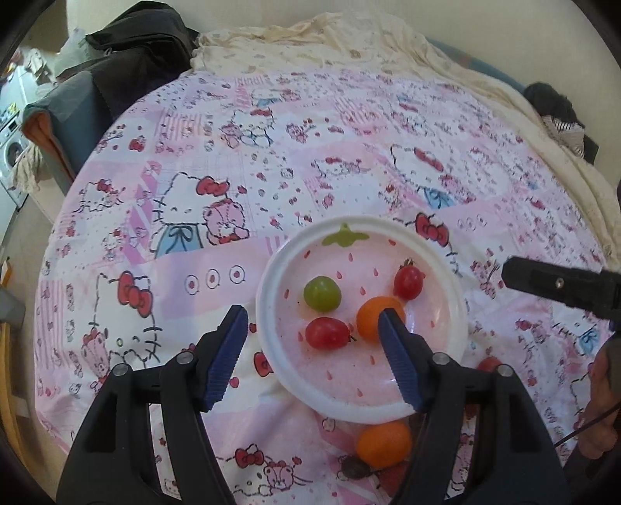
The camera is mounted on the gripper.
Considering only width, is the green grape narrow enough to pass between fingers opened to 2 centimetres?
No
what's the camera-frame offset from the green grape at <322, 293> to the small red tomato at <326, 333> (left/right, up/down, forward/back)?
Right 0.3 centimetres, down 3.0 centimetres, back 1.6 centimetres
